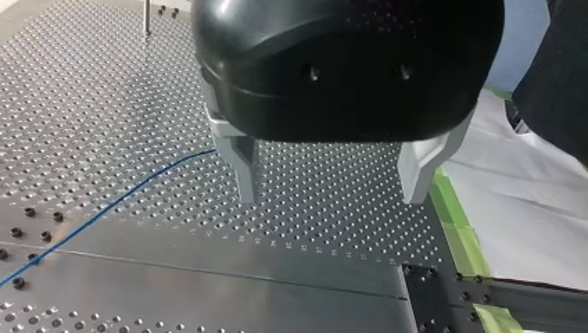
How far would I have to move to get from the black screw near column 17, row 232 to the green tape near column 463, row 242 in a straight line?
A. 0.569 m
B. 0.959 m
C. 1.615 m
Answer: A
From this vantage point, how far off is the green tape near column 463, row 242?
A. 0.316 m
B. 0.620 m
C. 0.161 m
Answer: B
